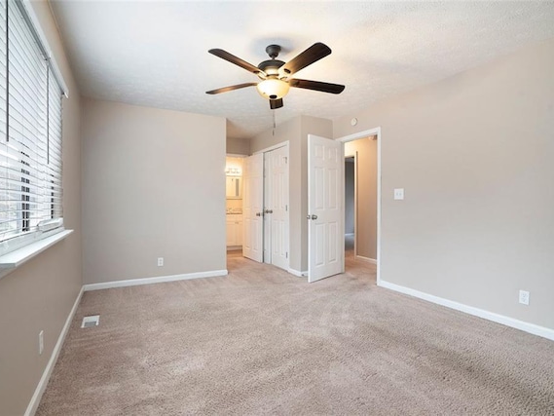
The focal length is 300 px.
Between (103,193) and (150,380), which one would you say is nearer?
(150,380)

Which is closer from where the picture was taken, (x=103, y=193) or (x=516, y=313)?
(x=516, y=313)

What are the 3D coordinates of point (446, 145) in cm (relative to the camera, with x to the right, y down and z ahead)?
(182, -67, 316)

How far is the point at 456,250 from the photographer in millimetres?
3086

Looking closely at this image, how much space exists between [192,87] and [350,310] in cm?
301

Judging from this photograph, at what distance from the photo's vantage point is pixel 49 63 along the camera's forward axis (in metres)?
2.05

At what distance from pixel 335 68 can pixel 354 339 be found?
8.21 ft

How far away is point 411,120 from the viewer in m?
3.51

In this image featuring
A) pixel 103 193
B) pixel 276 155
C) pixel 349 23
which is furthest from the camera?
pixel 276 155

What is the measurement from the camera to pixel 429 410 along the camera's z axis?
160 centimetres

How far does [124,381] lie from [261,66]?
2.50 meters

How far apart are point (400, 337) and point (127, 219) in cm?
356

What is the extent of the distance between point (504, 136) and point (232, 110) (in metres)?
3.21

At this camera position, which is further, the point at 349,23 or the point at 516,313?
the point at 516,313

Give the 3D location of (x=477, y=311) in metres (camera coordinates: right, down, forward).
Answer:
(1.98, 1.02, 2.90)

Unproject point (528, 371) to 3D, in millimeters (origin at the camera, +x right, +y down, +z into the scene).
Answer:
(1684, 1095, 1965)

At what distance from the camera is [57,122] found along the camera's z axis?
8.10ft

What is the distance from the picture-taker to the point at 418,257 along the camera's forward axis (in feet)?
11.4

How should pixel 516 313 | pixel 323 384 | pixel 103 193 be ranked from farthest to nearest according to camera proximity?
pixel 103 193 > pixel 516 313 > pixel 323 384

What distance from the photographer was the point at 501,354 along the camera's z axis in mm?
2187

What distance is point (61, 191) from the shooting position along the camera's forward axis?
257 cm

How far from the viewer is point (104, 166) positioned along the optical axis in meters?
3.90

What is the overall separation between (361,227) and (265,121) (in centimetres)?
272
